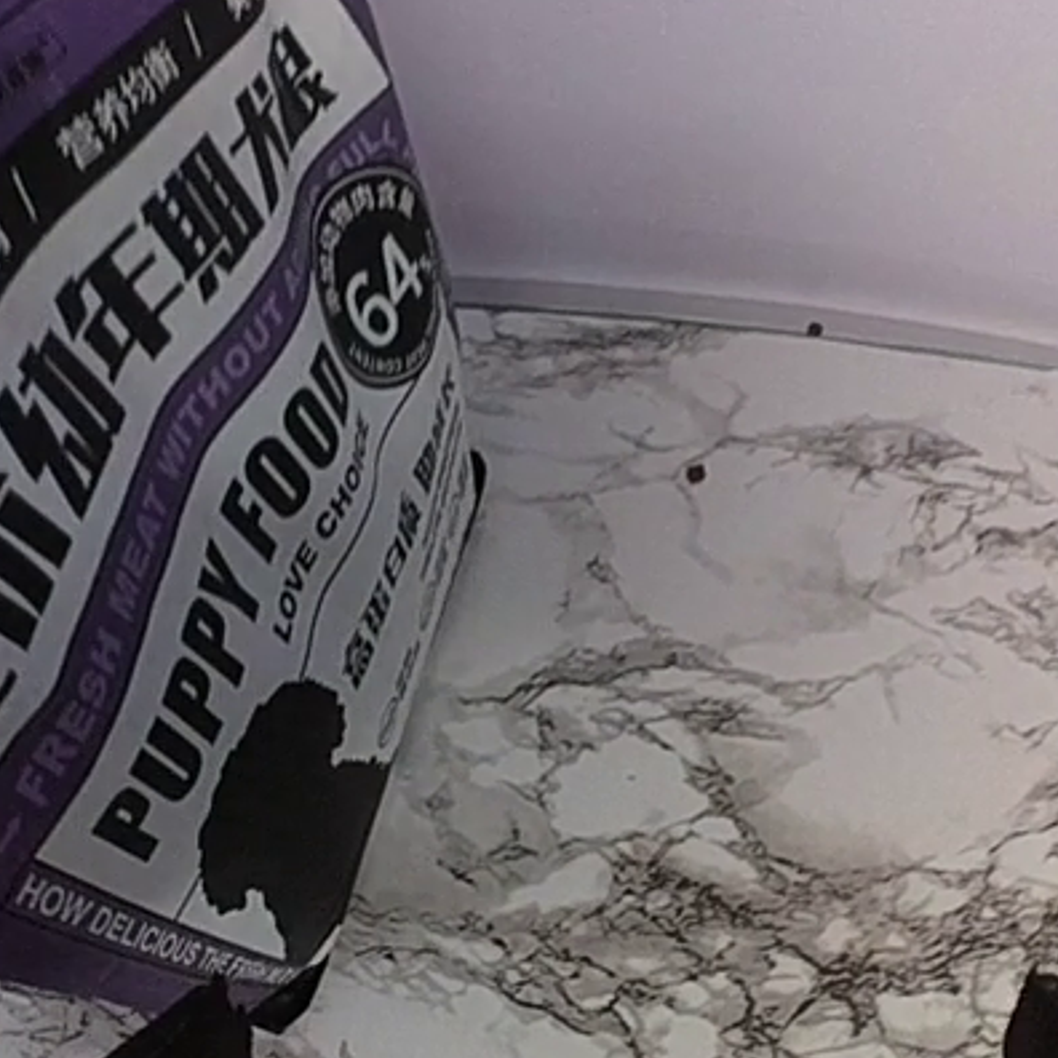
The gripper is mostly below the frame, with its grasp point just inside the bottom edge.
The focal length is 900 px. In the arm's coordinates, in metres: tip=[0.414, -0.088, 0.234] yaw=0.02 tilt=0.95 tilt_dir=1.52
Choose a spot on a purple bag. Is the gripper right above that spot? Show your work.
Purple bag: pixel (110, 476)
Where the gripper would land: (578, 1043)
Offset right in the picture ≈ -0.093 m
Offset up in the picture ≈ 0.092 m
Picture right, in the arm's axes = (cos(yaw), sin(yaw)) = (cos(0.02), sin(0.02)) = (1.000, 0.020)
Picture up, in the arm's axes = (-sin(yaw), cos(yaw)) = (-0.020, 1.000)
Move = offset right × picture right + offset up × picture up = -0.093 × (1.000, 0.020) + 0.092 × (-0.020, 1.000) = (-0.095, 0.090) m
New position = tip + move = (0.414, -0.088) + (-0.095, 0.090) = (0.319, 0.002) m
Distance to move = √((-0.095)² + 0.090²) = 0.131 m
Lined up (within 0.02 m)? 0.131 ≥ 0.02, so no
